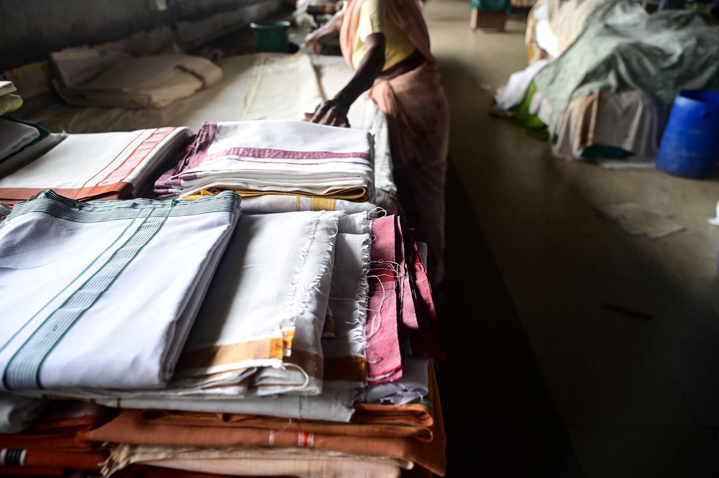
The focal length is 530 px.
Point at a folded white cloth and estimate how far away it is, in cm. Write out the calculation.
Pixel: (257, 406)
Edges: (59, 395), (352, 408)
Size in pixels = sqrt((352 - 59)^2 + (408 - 395)^2) = 293 px
Physical size: about 42.0 cm
Depth = focal length * physical size / size in pixels = 530 * 42.0 / 293 = 76.0 cm
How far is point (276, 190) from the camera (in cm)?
109.9
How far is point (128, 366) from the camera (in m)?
0.699
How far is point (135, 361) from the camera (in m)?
0.702
